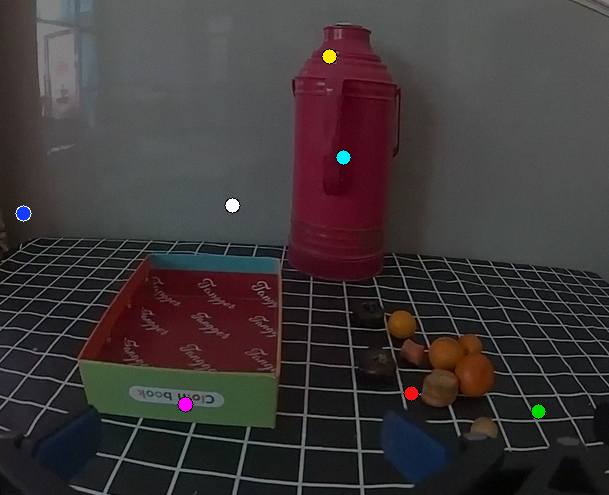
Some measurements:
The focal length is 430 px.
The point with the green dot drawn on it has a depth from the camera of 36.1 cm.
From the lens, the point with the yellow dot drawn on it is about 53.2 cm away.
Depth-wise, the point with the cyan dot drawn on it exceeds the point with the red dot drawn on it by 16.4 cm.
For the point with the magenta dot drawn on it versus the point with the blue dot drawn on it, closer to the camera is the point with the magenta dot drawn on it.
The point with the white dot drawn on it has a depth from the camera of 72.1 cm.
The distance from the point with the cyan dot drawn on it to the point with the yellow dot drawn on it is 14.0 cm.
